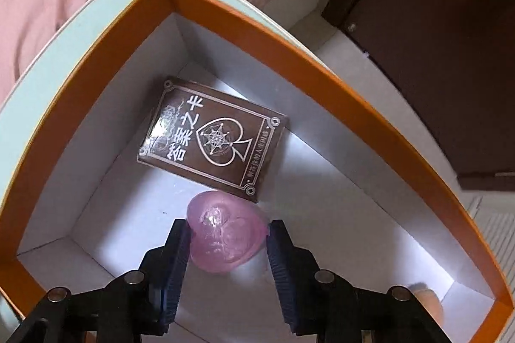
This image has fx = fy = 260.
Query: Which would be the incorrect pick if the instruction was 'take the one on the left in this view', the brown card pack or the round tan fuzzy plush toy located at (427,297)?
Result: The round tan fuzzy plush toy
Query: Which direction, left or right as seen by the camera, moves the brown card pack horizontally farther from the round tan fuzzy plush toy?
Result: Left
